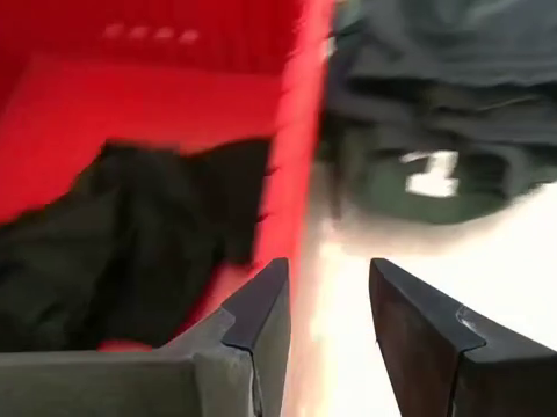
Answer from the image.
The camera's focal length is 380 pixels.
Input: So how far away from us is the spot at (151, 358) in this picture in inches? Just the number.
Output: 1.4
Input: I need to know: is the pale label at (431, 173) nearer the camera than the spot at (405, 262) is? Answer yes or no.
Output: Yes
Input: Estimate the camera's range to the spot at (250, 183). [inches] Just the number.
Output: 15.1
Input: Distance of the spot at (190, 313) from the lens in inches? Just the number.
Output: 14.0
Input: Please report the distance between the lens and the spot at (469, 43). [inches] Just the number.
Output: 13.1
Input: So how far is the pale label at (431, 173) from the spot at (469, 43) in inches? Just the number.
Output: 4.8
